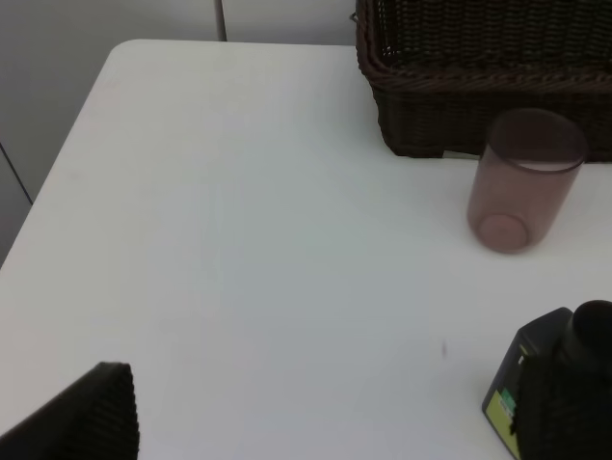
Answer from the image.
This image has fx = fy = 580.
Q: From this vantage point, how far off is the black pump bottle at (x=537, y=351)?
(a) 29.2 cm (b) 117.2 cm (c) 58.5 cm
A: (a)
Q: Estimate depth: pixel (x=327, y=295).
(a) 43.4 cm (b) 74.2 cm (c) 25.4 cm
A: (a)
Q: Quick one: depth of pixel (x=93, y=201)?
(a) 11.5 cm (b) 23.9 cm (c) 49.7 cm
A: (c)
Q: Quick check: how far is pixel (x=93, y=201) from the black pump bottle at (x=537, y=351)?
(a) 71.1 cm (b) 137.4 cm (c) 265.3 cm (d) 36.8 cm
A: (d)
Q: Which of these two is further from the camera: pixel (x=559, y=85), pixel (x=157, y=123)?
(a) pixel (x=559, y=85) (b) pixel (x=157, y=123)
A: (b)
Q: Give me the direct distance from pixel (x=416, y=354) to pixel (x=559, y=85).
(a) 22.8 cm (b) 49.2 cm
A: (a)
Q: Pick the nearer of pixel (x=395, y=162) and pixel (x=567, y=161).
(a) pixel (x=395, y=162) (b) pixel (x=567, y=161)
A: (b)
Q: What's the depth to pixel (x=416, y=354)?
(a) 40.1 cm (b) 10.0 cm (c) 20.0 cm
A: (a)
